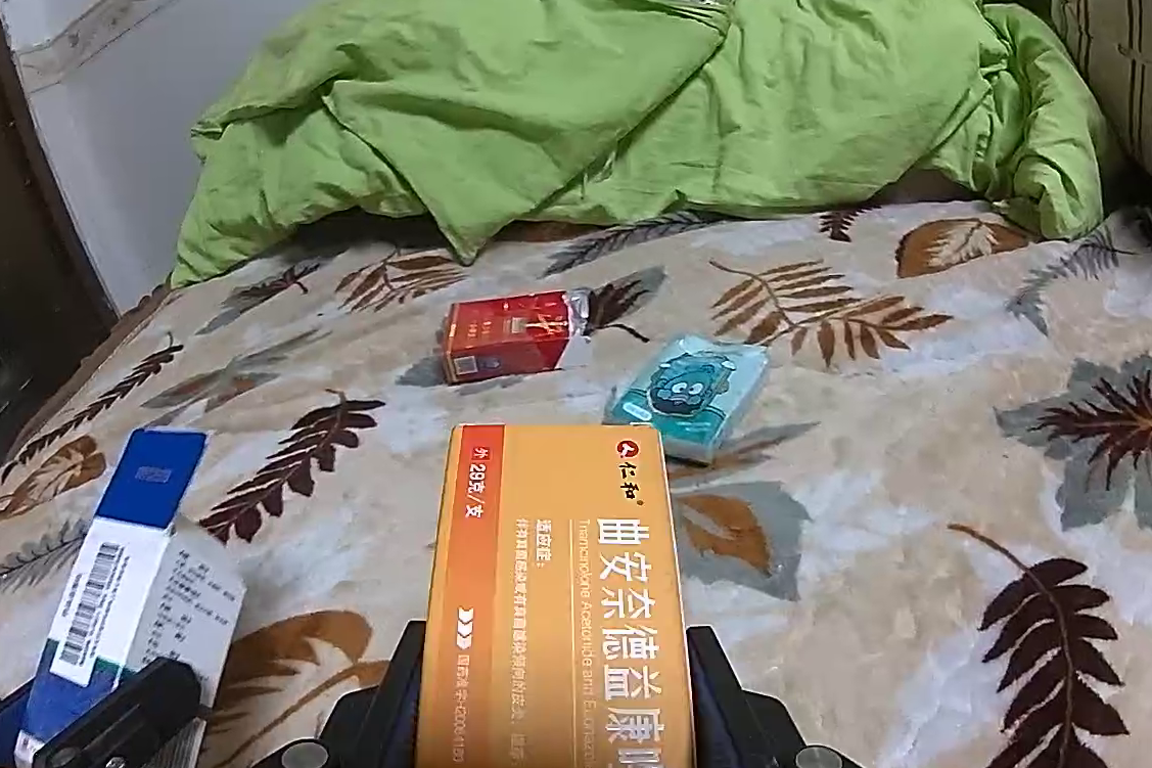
Which way should a wrist camera swing, right or left, to re-center its view from the teal tissue pack seen at (686, 387) to the red packet seen at (512, 335)?
=> left
If you pull the blue box seen at (139, 586) toward the centre of the photo, on which side of it are you, right or left?
=> right
